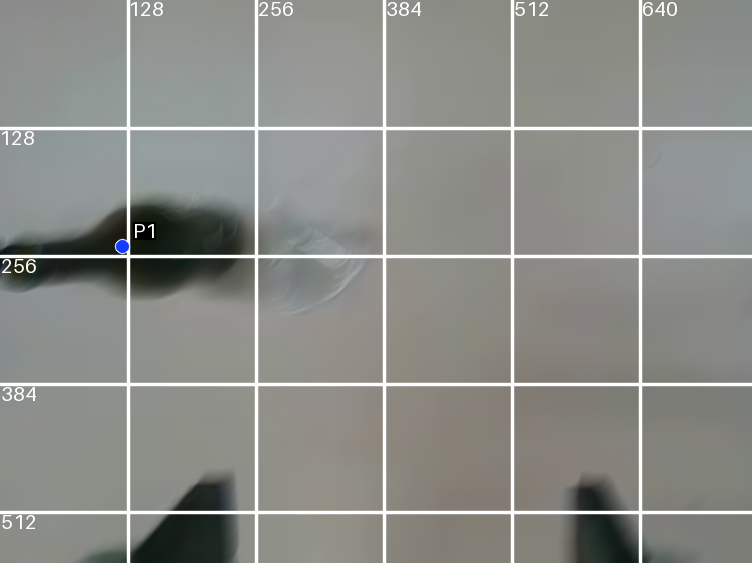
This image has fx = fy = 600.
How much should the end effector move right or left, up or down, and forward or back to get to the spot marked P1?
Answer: 0.240m left, 0.051m up and 0.310m forward
